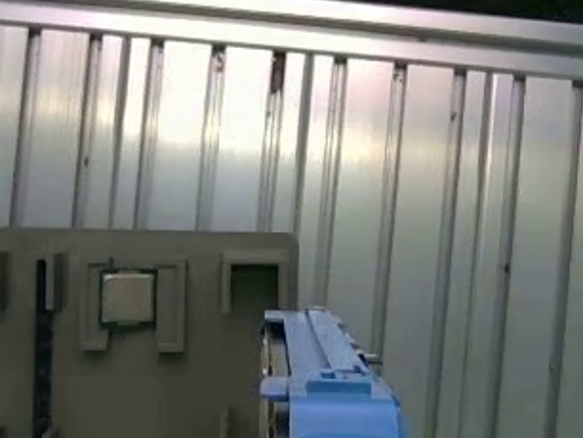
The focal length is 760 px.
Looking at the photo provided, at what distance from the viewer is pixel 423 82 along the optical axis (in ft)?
1.644

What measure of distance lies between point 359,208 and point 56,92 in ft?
0.693

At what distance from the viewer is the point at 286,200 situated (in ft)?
1.622

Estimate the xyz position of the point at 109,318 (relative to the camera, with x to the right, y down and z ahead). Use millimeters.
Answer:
(-113, 62, 469)

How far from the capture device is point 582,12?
137.2 centimetres

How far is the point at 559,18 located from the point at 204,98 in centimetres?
106.7

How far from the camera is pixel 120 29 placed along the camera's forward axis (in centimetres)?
48.8

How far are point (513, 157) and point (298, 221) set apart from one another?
15.1 centimetres

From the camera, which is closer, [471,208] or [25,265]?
[25,265]

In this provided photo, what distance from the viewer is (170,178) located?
49.0 centimetres

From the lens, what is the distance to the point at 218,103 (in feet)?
1.625

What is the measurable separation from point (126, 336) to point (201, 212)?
9.2cm

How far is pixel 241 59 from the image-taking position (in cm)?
49.4

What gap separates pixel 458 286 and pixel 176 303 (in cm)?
18.4

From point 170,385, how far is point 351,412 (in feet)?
1.219

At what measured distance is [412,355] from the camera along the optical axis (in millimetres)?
498

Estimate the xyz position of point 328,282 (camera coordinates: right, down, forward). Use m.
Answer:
(0.024, 0.042, 0.495)

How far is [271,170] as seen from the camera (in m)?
0.496

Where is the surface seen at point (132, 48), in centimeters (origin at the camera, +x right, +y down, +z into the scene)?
(-10.4, -11.1, 49.0)
